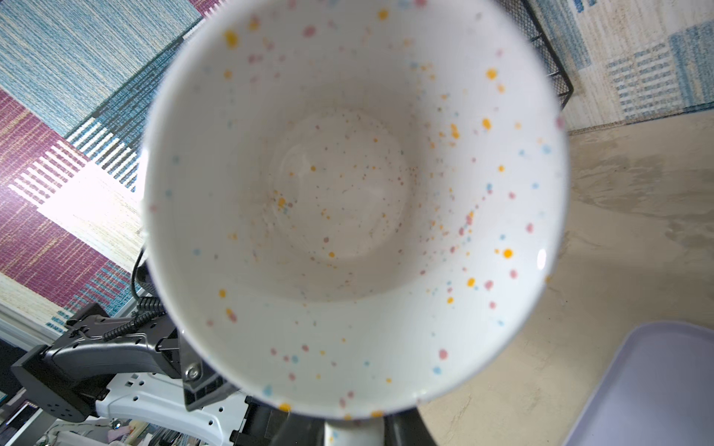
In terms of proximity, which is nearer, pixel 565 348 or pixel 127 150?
pixel 565 348

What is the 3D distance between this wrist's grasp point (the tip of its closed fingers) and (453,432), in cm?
32.7

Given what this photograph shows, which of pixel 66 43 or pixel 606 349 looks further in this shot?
pixel 66 43

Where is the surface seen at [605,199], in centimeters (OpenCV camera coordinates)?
(37.4, -2.9, 37.1)

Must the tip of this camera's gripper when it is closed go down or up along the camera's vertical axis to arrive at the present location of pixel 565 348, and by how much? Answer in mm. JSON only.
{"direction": "down", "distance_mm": 89}

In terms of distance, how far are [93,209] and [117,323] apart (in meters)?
0.43

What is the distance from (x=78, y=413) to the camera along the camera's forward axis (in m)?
0.32

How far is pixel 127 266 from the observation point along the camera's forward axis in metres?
0.60

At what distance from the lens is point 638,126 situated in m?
0.41

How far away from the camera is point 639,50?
1.241 feet

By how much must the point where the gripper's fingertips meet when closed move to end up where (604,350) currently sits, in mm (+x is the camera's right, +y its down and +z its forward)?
(269, 80, 172)

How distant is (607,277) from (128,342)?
56.1 cm

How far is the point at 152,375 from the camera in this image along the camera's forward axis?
1.202 feet

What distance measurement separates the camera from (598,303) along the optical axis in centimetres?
29.6

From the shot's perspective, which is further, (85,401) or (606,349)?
(85,401)

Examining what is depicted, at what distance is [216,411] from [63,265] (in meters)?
0.50

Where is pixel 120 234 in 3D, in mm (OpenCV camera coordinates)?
(-541, 32, 585)

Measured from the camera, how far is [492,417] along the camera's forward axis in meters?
0.30

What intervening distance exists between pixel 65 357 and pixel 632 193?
75.0 centimetres

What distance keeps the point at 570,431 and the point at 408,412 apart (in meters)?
0.30

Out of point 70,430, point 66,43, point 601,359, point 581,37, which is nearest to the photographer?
point 601,359

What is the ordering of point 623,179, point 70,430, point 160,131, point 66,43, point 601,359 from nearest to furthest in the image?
point 160,131 < point 601,359 < point 623,179 < point 66,43 < point 70,430

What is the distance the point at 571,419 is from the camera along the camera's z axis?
0.25 metres

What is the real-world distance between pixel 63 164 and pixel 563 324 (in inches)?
36.82

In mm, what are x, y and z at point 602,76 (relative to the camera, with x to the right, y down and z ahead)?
(427, -230, 429)

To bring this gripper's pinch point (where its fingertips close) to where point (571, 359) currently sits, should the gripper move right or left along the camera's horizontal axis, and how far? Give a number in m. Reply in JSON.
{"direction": "right", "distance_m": 0.246}

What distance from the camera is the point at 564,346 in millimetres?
293
